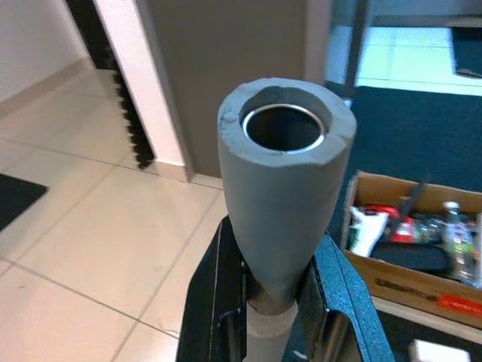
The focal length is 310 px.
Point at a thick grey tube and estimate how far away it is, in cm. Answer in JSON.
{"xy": [272, 237], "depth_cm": 6.4}
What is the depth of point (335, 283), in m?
0.071
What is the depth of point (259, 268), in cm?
7.3
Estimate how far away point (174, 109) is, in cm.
106.5
